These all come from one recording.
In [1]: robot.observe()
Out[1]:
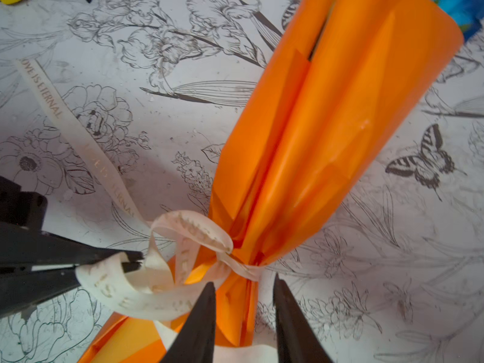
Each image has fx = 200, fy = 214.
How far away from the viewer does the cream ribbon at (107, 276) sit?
105 mm

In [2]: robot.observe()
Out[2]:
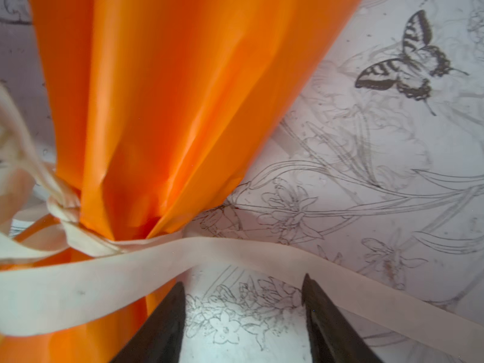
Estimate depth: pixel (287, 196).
154 mm

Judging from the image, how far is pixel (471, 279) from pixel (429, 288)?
31 mm

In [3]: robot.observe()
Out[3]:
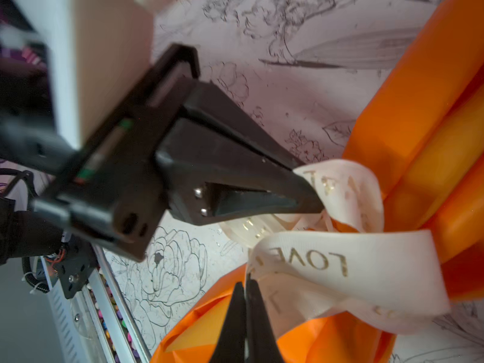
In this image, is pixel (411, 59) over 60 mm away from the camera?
yep

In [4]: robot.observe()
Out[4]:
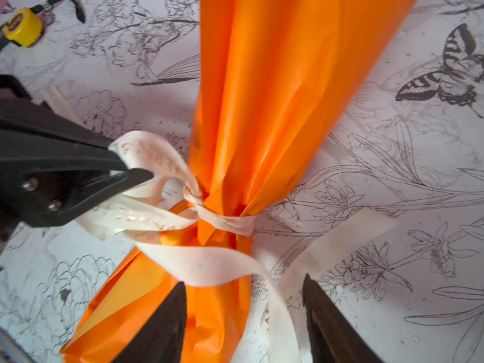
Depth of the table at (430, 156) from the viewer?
176 mm

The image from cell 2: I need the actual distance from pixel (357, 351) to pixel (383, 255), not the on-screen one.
112 mm

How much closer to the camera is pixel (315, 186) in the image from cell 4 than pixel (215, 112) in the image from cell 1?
62 mm

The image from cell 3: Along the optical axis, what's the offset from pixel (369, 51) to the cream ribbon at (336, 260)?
-109 mm

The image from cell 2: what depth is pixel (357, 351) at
59 mm

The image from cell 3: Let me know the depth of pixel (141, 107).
84 mm

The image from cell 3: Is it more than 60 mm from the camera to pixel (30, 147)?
yep

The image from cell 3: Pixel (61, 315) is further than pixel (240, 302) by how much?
235 mm

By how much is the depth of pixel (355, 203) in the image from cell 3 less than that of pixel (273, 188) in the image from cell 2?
80 mm

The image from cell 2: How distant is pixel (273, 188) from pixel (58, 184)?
121 mm

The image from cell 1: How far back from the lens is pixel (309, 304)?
209 mm

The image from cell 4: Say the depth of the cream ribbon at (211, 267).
141 mm

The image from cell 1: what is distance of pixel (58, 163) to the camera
248 mm

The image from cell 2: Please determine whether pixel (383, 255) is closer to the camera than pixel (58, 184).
nope

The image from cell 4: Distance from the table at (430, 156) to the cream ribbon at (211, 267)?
204 mm

